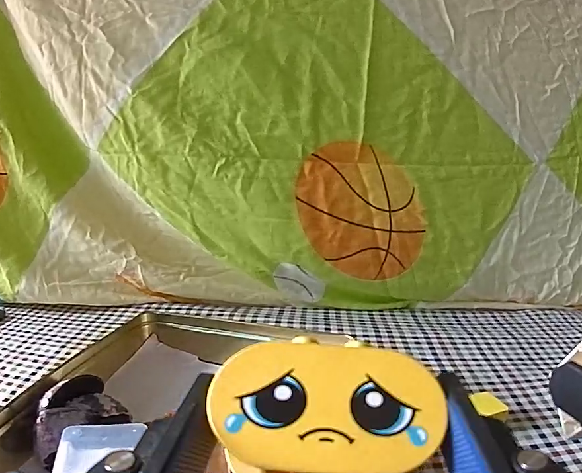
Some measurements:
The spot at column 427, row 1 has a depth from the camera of 41.0 cm.
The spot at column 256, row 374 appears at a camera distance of 10.0 cm.
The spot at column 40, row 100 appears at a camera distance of 41.7 cm.
